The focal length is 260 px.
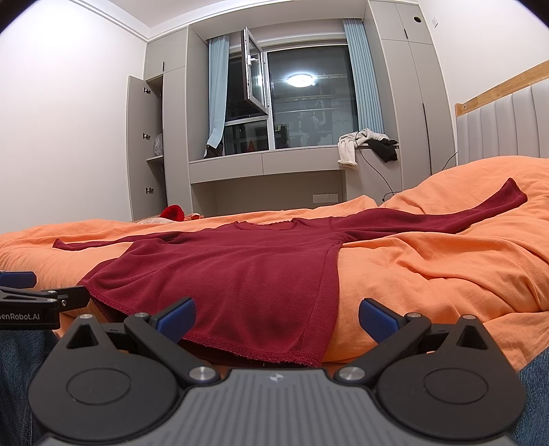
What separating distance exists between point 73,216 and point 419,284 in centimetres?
214.3

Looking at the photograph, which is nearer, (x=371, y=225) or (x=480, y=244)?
(x=480, y=244)

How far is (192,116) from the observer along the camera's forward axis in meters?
2.175

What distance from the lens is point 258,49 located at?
2299mm

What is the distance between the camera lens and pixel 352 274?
279mm

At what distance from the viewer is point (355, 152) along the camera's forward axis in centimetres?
190.1

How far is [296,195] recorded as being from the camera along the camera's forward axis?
2.569 meters

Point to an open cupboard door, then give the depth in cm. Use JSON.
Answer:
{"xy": [144, 144], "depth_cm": 223.4}

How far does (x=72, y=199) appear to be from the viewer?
1464mm

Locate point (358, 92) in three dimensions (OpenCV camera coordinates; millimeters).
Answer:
(830, -1513, 2185)

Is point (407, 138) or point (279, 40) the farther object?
point (279, 40)

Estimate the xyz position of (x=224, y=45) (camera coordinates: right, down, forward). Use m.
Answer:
(-0.617, -2.284, 2.283)

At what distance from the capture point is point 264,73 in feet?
8.180

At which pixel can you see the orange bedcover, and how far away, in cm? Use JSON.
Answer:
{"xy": [446, 268], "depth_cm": 28.6}

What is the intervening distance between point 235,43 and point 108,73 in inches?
61.22

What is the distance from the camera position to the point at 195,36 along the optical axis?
6.757ft

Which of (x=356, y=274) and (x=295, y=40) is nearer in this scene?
(x=356, y=274)

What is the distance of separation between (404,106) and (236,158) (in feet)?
5.026

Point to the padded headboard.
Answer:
[504, 126]

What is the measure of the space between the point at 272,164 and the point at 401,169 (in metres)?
1.083
